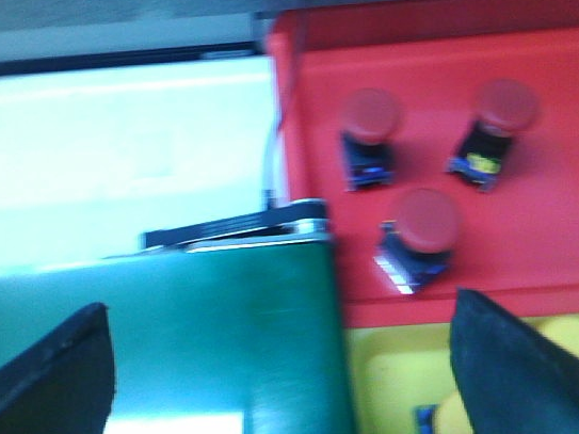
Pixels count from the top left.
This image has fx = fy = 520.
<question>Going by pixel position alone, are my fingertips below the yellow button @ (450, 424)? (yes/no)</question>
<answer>No.</answer>
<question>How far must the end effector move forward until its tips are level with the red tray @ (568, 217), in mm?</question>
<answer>Estimated 234 millimetres.</answer>
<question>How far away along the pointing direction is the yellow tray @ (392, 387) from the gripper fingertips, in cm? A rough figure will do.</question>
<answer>About 16 centimetres along the axis.</answer>
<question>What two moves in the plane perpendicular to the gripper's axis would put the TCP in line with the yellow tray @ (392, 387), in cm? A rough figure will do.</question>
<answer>You'd move 7 centimetres to the right and 15 centimetres down.</answer>
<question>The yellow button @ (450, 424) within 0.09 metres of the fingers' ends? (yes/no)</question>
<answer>No</answer>
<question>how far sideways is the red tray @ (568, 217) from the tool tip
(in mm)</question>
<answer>My estimate is 193 millimetres to the right.</answer>
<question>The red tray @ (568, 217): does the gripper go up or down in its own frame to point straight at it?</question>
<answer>For pointing at the red tray @ (568, 217), the required vertical shift in the gripper's own frame is down.</answer>
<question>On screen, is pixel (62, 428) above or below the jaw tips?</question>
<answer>Pixel (62, 428) appears below the jaw tips in the image.</answer>
